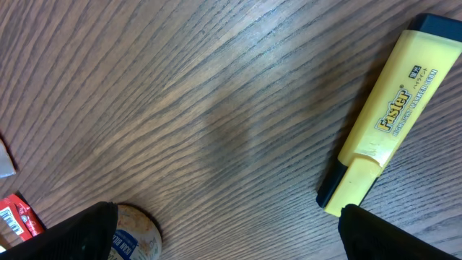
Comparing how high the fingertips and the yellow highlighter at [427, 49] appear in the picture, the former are lower.
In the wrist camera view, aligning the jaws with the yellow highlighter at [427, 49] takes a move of 90 mm right and 60 mm up.
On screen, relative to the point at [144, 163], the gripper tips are lower.
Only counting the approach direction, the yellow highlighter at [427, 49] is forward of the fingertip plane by 40 mm.
